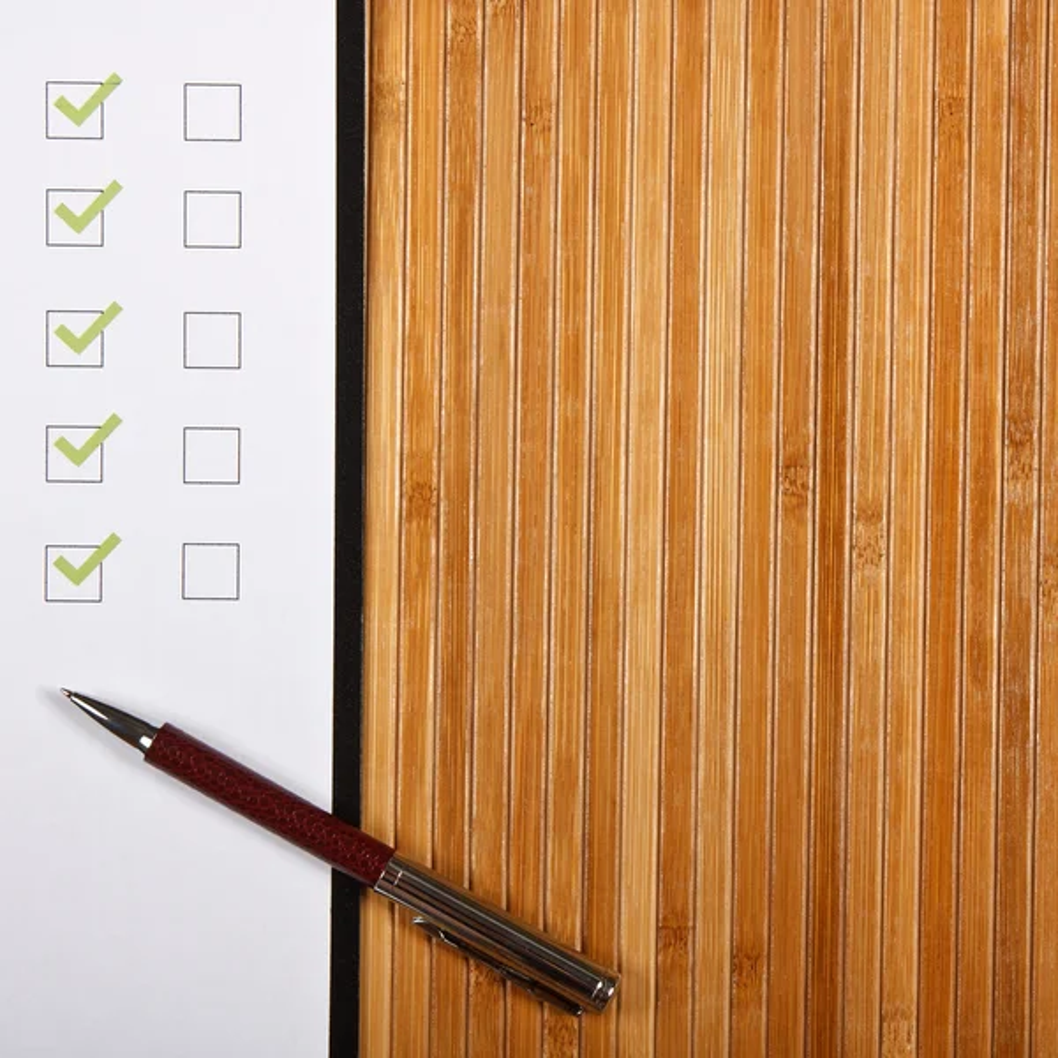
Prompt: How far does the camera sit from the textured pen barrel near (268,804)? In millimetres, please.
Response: Somewhere near 359 millimetres.

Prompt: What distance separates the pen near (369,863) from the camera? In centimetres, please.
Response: It's 35.9 centimetres away.

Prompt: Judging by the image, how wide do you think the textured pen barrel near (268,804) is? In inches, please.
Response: My estimate is 0.4 inches.

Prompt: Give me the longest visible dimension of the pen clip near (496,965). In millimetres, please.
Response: I'd guess 43 millimetres.

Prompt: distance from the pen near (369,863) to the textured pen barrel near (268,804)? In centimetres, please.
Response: Just about 2.5 centimetres.

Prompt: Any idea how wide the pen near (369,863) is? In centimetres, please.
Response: roughly 0.9 centimetres

